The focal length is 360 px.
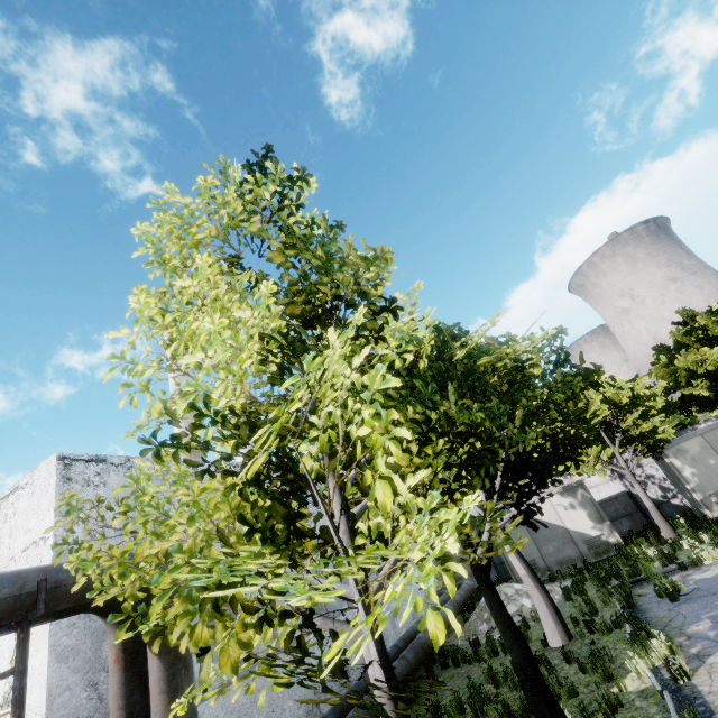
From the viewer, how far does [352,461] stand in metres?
3.11

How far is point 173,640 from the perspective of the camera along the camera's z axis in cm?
295

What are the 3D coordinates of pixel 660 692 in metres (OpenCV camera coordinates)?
(5.47, 6.06, 6.52)

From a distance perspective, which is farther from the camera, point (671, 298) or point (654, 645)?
point (671, 298)

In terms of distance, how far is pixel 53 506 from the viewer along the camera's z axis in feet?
22.9

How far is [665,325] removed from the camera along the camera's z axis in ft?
242

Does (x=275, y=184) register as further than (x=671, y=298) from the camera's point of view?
No

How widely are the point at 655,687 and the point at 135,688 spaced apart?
911cm

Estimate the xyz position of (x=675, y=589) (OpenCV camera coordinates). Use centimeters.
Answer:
(904, 658, 1024)

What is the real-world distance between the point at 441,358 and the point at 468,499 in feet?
18.1

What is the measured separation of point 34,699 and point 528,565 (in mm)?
12036

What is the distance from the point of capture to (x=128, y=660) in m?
5.73

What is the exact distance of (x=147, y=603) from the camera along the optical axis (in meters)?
5.67

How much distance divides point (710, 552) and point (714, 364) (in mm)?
13399

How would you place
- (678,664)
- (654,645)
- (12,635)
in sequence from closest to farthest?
(12,635), (678,664), (654,645)

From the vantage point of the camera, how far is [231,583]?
247 centimetres

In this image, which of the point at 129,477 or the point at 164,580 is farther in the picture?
the point at 129,477

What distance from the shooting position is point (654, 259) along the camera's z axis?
254ft

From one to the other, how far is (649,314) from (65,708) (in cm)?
9817

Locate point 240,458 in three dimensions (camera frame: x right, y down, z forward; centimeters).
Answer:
(-980, 822, 2973)

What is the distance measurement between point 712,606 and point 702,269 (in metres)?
93.6

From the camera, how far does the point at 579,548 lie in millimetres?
17375

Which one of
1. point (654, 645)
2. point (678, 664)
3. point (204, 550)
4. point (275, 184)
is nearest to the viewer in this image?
point (204, 550)
